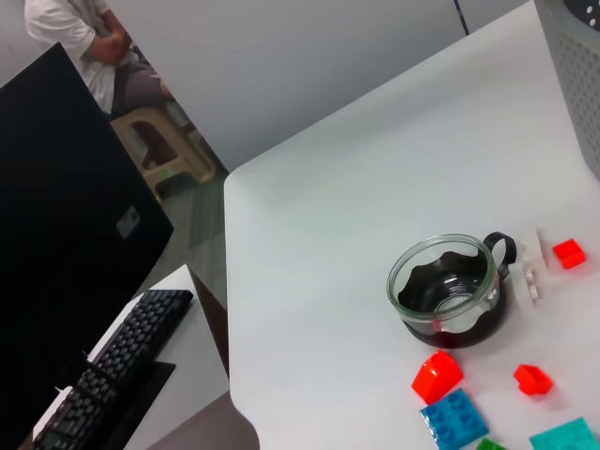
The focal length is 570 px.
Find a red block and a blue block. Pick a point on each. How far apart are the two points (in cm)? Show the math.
Red block: pixel (438, 375), depth: about 36.9 cm
Blue block: pixel (453, 419), depth: about 34.9 cm
Offset across the image: about 2.2 cm
Depth offset = 36.9 - 34.9 = 2.0 cm
Straight-line distance = sqrt(offset across the image^2 + depth offset^2) = sqrt(2.2^2 + 2.0^2) = 3.0 cm
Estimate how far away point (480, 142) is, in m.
0.55
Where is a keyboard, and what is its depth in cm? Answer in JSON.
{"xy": [73, 427], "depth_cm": 83.1}
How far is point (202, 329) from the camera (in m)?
0.89
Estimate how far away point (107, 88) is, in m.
2.25
